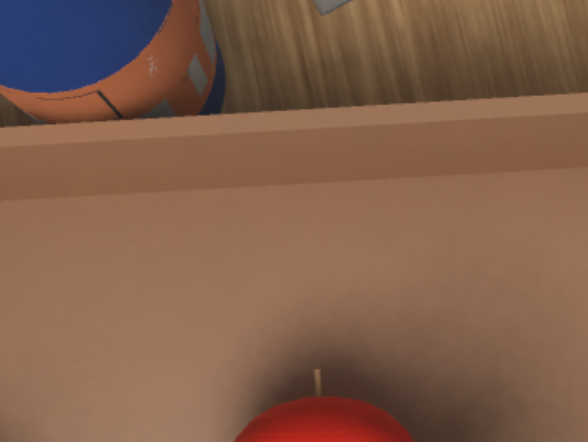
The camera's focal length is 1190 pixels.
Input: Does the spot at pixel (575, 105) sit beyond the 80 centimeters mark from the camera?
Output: no
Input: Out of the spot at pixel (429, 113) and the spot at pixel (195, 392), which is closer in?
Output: spot at pixel (429, 113)
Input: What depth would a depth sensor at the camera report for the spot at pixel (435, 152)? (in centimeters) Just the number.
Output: 42.8
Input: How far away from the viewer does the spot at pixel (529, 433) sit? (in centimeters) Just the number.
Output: 47.3
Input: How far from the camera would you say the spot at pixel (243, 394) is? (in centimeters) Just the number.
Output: 47.9
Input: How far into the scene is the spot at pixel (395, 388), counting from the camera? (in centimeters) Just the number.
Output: 47.7
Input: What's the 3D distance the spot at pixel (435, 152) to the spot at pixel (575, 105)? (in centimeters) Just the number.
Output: 7.0
